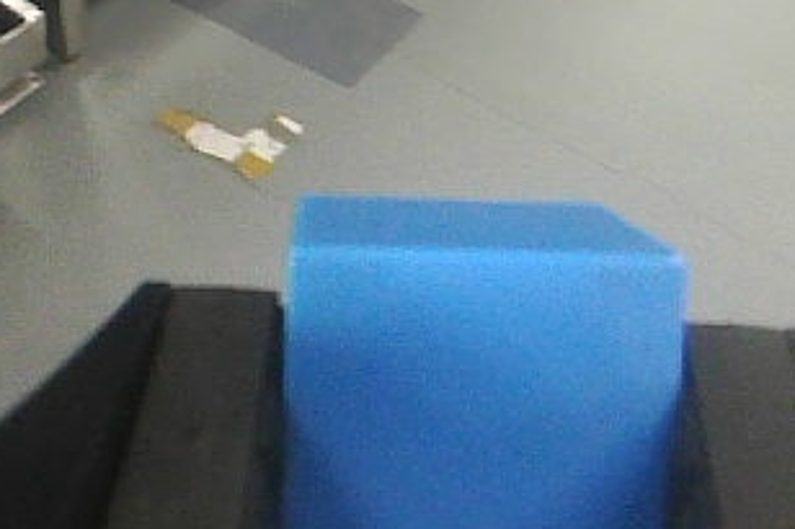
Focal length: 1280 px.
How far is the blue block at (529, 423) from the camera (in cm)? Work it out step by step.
Physical size ≈ 3.3 cm
Opposite edges: (291, 420), (673, 426)
Size in pixels = sqrt((673 - 291)^2 + (426 - 420)^2) = 382 px
Depth = focal length * physical size / size in pixels = 1280 * 3.3 / 382 = 11.1 cm
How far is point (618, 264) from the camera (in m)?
0.11
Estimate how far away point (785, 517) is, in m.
0.09
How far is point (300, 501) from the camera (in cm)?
11.4
